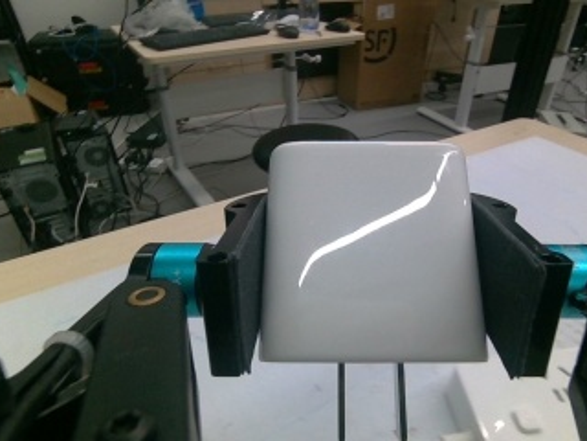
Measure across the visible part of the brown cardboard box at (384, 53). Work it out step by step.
Actual span ≈ 57.6 cm
Endpoints: (340, 50), (424, 56)
Span in pixels = √((424 − 340)² + (56 − 50)²) = 84 px
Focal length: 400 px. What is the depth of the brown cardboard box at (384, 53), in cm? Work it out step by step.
Distance = focal length × actual span ÷ span in pixels = 400 × 57.6 ÷ 84 = 274.3 cm
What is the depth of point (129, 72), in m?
2.396
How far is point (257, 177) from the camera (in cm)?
189.5
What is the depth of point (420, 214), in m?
0.095
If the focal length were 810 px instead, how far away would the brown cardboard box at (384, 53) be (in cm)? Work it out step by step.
Distance = focal length × actual span ÷ span in pixels = 810 × 57.6 ÷ 84 = 555.4 cm
